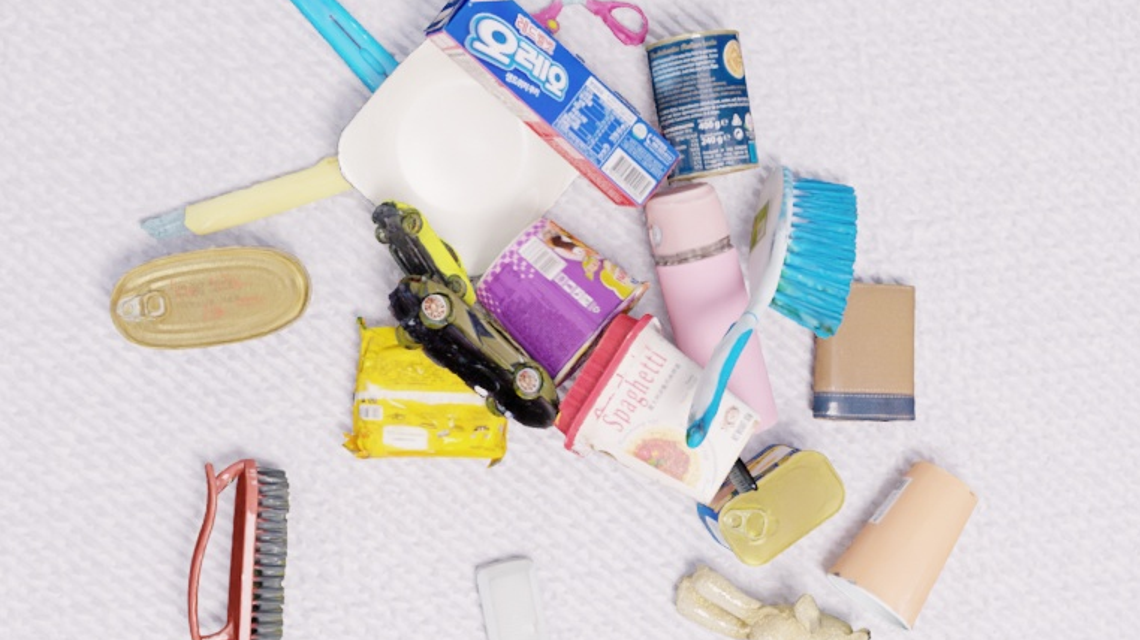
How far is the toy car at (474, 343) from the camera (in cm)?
102.3
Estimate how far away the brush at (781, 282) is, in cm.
101.7
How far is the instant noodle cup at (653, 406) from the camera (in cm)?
101.4
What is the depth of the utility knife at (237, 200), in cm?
106.3
